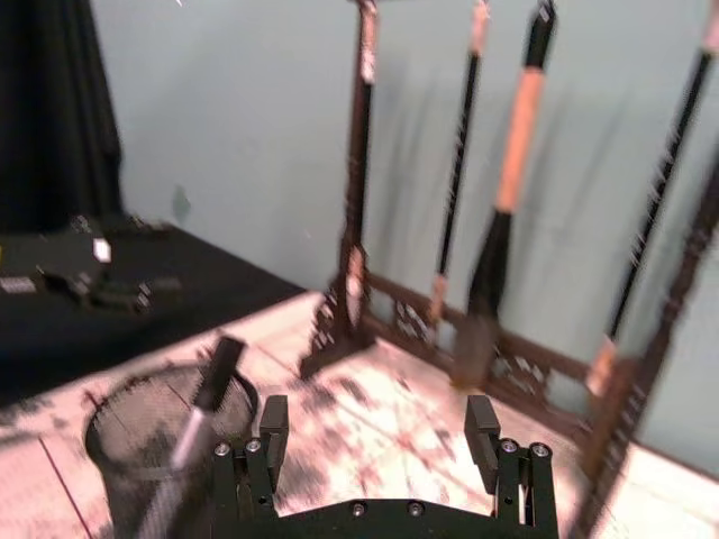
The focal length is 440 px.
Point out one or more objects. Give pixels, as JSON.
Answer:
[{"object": "black-and-silver water-based marker", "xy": [208, 395]}, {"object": "black mesh pen holder", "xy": [116, 450]}]

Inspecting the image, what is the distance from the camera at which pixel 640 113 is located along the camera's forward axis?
333mm

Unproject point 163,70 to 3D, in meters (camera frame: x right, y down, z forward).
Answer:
(-0.361, -0.368, 0.800)

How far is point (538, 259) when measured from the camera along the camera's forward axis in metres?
0.408

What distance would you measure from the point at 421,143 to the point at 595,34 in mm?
190

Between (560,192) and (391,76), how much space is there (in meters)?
0.232

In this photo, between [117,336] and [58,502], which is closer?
[58,502]

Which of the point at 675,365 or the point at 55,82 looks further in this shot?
the point at 55,82

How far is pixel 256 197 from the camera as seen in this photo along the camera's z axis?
70.7cm

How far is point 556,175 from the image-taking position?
1.253 feet

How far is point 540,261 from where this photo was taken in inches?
16.01

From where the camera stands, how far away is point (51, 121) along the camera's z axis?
0.865 meters

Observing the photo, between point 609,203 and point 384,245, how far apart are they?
25.6 cm

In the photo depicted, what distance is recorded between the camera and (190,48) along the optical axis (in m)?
0.730

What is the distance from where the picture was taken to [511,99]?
16.12 inches

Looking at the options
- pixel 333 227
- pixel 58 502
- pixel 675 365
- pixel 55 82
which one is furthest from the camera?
pixel 55 82

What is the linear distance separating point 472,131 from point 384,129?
112 mm

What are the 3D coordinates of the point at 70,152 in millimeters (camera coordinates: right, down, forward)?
(-583, -239, 876)
